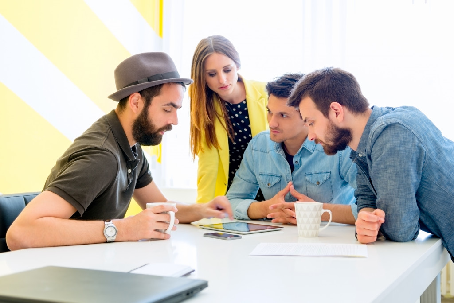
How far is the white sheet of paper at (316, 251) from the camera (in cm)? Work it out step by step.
Edges: (254, 248), (367, 250)
True size across the line of sight: about 31.1 cm
Size in the image = sqrt((367 - 254)^2 + (250 - 248)^2) = 113 px
Focal length: about 440 px
Depth = focal length * true size / size in the image = 440 * 31.1 / 113 = 121.1 cm
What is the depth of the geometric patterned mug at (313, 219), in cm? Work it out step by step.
Edges: (295, 217), (332, 217)
True size across the line of sight: about 12.0 cm
Size in the image = 332 - 295 = 37 px
Depth = focal length * true size / size in the image = 440 * 12.0 / 37 = 142.7 cm
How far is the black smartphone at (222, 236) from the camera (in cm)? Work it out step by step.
Edges: (204, 233), (240, 238)
True size across the line of sight: about 12.1 cm
Size in the image = sqrt((240 - 204)^2 + (238 - 233)^2) = 36 px
Depth = focal length * true size / size in the image = 440 * 12.1 / 36 = 147.9 cm
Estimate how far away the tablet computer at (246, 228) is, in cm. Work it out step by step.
Edges: (201, 227), (283, 227)
True size across the line of sight: about 30.3 cm
Size in the image = 283 - 201 = 82 px
Depth = focal length * true size / size in the image = 440 * 30.3 / 82 = 162.6 cm
